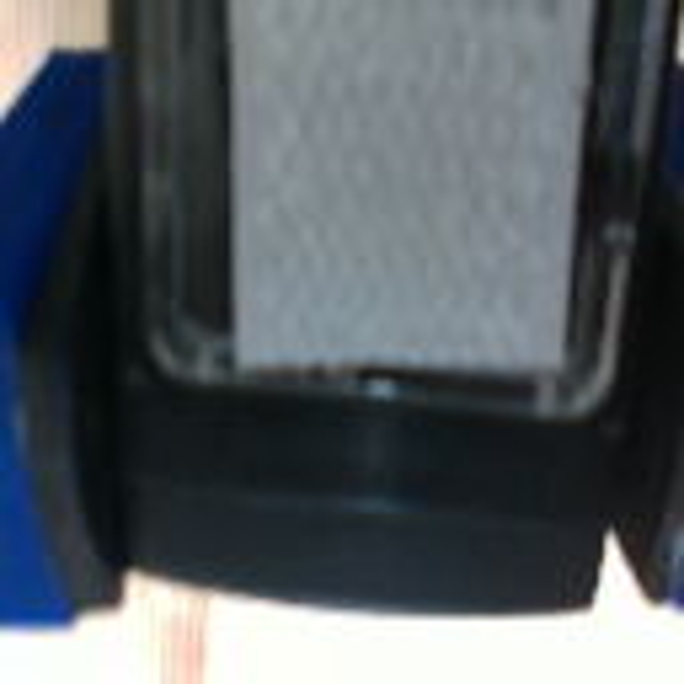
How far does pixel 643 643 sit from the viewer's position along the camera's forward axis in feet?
1.028

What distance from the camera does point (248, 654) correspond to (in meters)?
0.312

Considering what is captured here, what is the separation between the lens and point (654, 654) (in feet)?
1.026

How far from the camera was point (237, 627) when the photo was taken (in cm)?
31.0

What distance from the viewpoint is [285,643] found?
0.311 meters

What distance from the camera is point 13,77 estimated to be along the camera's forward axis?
23.0 cm

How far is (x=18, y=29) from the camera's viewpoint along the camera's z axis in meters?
0.226
